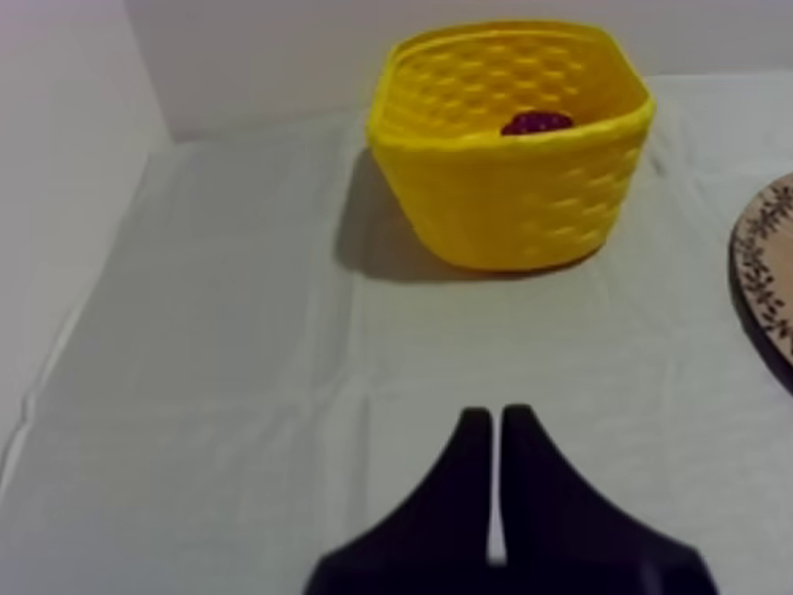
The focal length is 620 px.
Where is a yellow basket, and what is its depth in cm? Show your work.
Location: (510, 198)
Endpoints: (371, 145), (640, 145)
Span in the image = 640 - 371 = 269 px
Actual span: about 17.0 cm
Distance = focal length * actual span / span in the image = 620 * 17.0 / 269 = 39.2 cm
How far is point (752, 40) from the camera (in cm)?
63.7
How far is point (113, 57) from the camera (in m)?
0.528
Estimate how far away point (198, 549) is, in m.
0.292
